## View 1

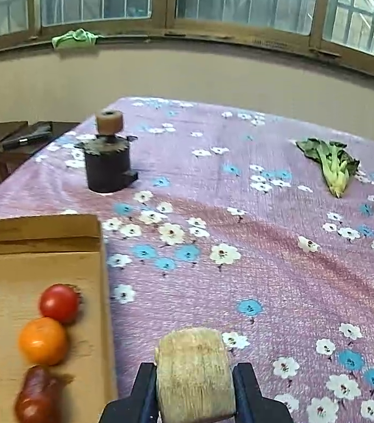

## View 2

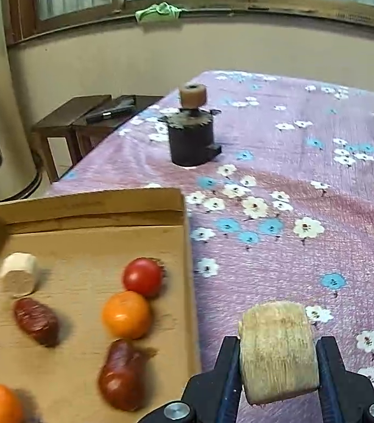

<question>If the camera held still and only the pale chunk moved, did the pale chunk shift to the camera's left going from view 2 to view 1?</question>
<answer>Yes.</answer>
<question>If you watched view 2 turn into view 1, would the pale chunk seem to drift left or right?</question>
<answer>Left.</answer>
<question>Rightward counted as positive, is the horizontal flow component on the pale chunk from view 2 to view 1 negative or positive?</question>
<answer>Negative.</answer>
